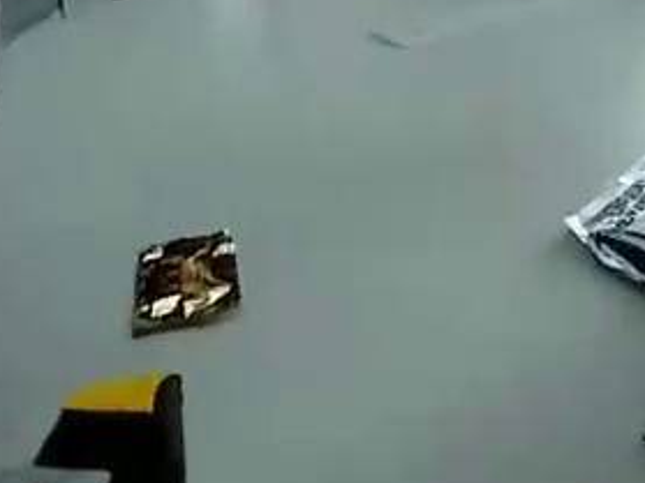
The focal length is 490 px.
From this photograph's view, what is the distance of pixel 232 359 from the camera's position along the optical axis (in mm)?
225

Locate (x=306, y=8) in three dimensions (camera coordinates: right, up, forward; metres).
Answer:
(-0.034, 0.299, 0.590)

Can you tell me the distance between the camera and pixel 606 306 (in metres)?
0.207

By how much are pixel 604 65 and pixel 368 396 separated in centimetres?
39.0

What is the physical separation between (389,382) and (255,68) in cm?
35.7

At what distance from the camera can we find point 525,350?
0.661 feet

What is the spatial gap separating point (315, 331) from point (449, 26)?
412mm

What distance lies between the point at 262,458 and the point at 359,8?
0.540m

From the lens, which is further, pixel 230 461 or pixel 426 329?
pixel 426 329

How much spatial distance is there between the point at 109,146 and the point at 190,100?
8.9 cm

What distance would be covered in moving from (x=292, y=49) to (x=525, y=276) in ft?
1.181

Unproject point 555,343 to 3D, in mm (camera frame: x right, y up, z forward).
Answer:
(101, -49, 200)

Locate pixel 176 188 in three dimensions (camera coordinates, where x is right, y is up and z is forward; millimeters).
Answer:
(-102, 32, 328)

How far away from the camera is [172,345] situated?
23.5 cm

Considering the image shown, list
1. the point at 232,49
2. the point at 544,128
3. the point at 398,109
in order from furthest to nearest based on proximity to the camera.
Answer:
the point at 232,49 → the point at 398,109 → the point at 544,128

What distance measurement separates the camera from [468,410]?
18.7 cm

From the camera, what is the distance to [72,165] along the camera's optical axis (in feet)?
1.224

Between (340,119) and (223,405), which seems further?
(340,119)

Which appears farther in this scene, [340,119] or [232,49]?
[232,49]

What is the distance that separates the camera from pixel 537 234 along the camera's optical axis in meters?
0.251

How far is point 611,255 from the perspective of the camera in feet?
0.739

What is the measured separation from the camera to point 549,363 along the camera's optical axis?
193 millimetres

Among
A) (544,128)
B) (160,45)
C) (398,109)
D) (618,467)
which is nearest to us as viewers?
(618,467)
